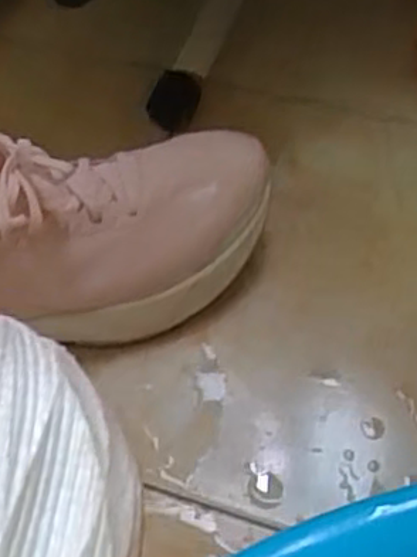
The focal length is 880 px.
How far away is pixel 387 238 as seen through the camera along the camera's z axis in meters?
0.544

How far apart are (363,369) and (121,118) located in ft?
0.920

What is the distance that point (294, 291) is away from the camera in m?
0.526

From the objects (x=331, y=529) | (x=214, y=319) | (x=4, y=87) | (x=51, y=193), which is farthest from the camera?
(x=4, y=87)

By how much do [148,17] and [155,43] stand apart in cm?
2.4

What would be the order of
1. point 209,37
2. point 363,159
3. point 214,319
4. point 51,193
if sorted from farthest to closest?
point 209,37
point 363,159
point 214,319
point 51,193

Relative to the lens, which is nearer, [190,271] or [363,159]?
[190,271]

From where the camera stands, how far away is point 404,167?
0.579 meters

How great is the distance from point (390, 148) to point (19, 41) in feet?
0.993

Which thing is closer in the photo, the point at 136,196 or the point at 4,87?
the point at 136,196

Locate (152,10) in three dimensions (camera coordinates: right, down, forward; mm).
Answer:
(-46, -219, 704)

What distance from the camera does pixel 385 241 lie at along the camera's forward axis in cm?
54.2

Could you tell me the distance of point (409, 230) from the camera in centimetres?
54.9

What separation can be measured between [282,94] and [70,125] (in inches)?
6.30

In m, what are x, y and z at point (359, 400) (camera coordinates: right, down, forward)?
(0.083, 0.066, 0.487)

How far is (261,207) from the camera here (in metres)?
0.511

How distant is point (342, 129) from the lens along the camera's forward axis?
0.603 meters

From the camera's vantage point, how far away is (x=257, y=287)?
0.528 metres

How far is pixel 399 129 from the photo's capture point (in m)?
0.600

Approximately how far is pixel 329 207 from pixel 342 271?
0.050 metres

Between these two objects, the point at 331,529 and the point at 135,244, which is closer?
the point at 331,529

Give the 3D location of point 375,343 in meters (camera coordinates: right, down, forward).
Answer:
(0.094, 0.037, 0.501)

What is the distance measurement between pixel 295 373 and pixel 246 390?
0.030 metres
